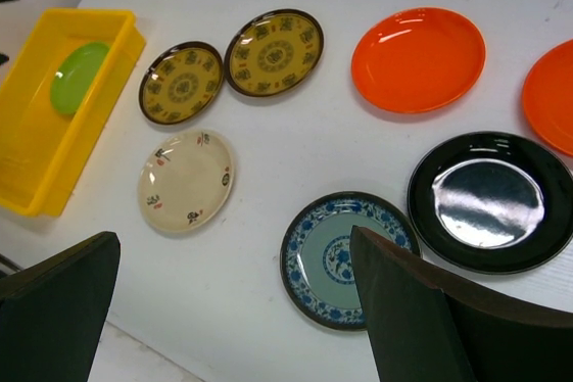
Is the gripper more to the left than the cream plate at [186, 178] is? Reply YES or NO.

NO.

Figure out whether the black plate at [489, 195] lies left or right of the hand.

Right.

Are the gripper fingertips closer than 0.21 metres to the glossy round orange plate at [420, 59]? Reply YES or NO.

NO.

how far forward along the gripper's axis is the black plate at [489, 195] relative to the finger tips
Roughly is fine.

Approx. 0.17 metres.

How far is the cream plate at [186, 178] in front of your fingers, counting only the gripper's forward direction? Roughly is fine.

Approx. 0.29 metres.

